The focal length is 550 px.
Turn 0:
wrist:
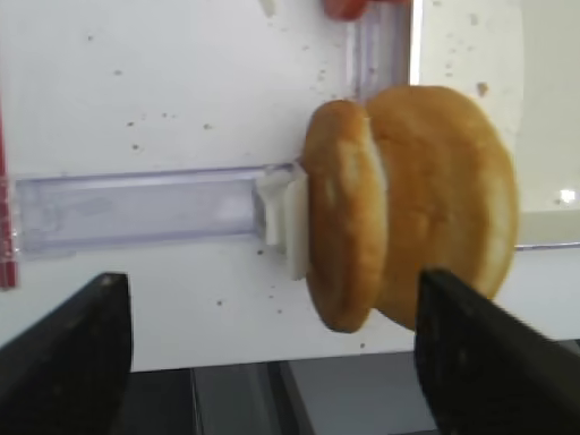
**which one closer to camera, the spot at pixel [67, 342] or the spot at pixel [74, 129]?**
spot at pixel [67, 342]

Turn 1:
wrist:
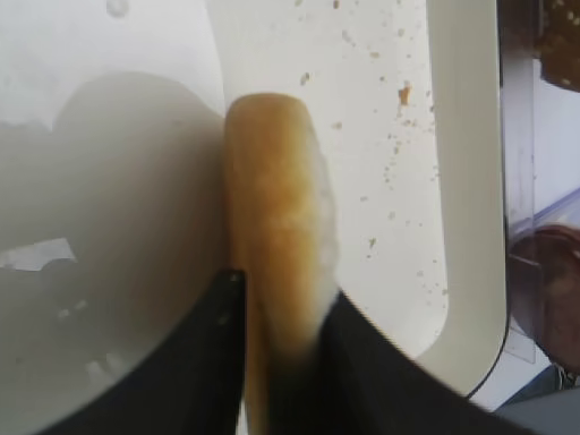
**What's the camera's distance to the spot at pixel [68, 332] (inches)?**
6.1

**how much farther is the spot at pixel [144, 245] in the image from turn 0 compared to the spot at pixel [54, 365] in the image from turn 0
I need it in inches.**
7.0

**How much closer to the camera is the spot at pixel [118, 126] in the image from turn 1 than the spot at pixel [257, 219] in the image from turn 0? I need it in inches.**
4.3

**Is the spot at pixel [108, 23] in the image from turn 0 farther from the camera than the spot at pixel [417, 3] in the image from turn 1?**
Yes.

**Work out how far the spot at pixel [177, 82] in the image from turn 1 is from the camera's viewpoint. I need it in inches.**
6.1

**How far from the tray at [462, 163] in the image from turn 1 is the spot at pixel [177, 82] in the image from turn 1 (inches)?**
4.8

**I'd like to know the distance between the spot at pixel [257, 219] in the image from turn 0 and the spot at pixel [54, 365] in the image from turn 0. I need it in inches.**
6.9

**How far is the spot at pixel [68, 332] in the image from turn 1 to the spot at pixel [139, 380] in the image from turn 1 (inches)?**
3.6

